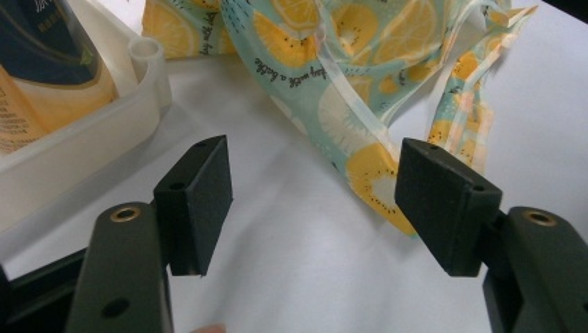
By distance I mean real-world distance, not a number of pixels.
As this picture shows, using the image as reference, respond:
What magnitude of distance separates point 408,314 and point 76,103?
180 mm

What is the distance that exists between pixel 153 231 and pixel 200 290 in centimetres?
8.1

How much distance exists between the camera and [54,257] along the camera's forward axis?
128mm

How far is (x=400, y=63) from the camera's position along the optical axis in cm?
20.3

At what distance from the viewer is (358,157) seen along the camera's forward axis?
5.83 inches

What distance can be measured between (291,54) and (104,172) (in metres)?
0.11

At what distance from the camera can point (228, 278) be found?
13.8 cm

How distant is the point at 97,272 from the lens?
0.05 m

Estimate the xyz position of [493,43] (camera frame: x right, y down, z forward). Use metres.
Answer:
(0.172, -0.106, 0.257)

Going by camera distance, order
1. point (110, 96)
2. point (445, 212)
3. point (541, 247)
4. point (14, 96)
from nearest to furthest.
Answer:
point (541, 247) → point (445, 212) → point (14, 96) → point (110, 96)

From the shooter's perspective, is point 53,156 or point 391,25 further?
point 391,25

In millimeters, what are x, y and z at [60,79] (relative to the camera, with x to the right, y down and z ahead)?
(-93, -34, 118)

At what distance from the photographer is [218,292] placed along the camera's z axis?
134 mm

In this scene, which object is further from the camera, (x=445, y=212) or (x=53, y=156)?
(x=53, y=156)

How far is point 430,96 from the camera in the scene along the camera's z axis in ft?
0.75

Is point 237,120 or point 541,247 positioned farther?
point 237,120

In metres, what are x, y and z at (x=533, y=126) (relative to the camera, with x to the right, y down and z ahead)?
(0.191, -0.032, 0.239)

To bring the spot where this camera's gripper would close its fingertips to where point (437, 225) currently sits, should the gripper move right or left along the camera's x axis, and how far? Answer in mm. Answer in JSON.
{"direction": "right", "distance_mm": 32}

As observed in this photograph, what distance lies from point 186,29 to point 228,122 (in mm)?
58

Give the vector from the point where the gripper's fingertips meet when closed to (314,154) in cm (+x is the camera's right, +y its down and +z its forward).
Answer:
(0.2, -0.9, 7.1)

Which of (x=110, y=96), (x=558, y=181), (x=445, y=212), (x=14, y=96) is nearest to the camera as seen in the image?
(x=445, y=212)

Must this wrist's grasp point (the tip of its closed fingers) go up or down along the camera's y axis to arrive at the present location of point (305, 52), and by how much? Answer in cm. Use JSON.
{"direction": "up", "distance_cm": 6.1}

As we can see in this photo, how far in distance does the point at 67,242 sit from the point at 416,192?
0.15 metres

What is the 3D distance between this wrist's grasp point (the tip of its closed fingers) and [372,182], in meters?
0.05

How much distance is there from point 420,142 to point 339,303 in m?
0.08

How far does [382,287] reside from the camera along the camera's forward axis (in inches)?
5.88

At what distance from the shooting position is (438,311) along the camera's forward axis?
149mm
